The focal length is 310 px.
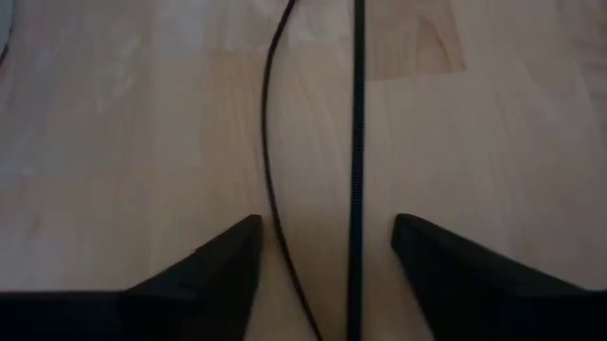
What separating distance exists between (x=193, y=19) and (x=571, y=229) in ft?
0.50

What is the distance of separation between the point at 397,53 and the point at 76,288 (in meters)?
0.14

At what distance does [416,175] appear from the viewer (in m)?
0.10

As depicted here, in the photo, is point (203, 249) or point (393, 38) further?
point (393, 38)

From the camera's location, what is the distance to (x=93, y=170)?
0.358 ft

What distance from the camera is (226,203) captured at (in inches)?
4.14

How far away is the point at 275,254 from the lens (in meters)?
0.10

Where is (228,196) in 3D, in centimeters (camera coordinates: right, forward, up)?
(-2.7, 10.5, -0.8)

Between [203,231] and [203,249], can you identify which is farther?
[203,231]

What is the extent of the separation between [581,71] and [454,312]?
0.10m

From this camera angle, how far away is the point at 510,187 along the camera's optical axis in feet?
0.33

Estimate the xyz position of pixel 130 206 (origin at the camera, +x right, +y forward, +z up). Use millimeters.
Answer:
(-61, 106, -12)

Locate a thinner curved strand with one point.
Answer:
[266, 142]

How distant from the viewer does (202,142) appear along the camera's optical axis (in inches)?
4.30

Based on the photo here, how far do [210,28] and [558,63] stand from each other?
12.8 cm

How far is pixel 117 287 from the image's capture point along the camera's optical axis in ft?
0.33

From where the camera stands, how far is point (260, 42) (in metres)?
0.12

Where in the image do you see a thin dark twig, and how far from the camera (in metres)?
[358,142], 0.106 metres
